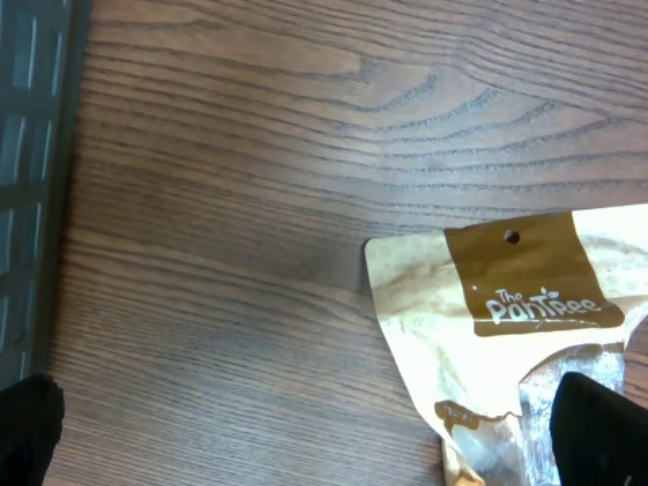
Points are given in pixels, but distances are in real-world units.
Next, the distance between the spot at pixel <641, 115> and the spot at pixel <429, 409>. about 189mm
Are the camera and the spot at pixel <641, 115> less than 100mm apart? no
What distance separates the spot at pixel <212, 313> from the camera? about 247mm
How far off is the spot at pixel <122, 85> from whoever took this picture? about 223mm
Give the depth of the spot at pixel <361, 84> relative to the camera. about 228mm
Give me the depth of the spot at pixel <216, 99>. about 226mm
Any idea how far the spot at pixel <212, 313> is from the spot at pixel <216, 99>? about 118mm
